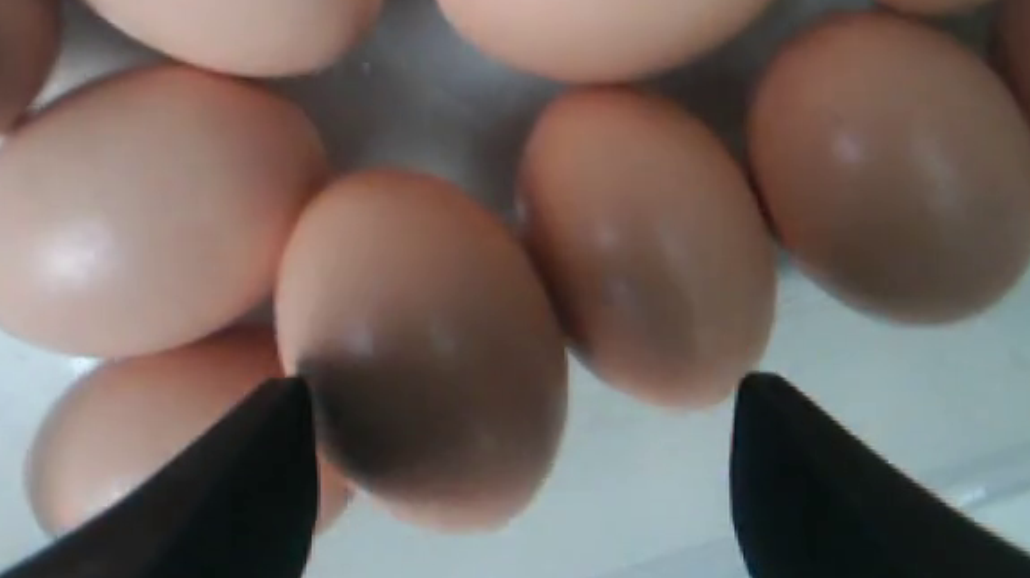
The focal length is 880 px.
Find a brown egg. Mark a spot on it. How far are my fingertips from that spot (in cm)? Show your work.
Where the fingertips would meet: pixel (525, 443), depth ≈ 12.0 cm
Brown egg: pixel (896, 158), depth ≈ 12.6 cm
Ahead = object depth - fingertip depth = 12.6 - 12.0 = 0.6 cm
Right of the fingertips ≈ 5.3 cm
Down from the fingertips ≈ -3.9 cm
Total distance = √(ahead² + right² + down²) = √(0.6² + 5.3² + (-3.9)²) = 6.6 cm
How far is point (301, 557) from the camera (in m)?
0.113
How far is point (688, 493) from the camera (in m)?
0.209
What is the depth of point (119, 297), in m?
0.128
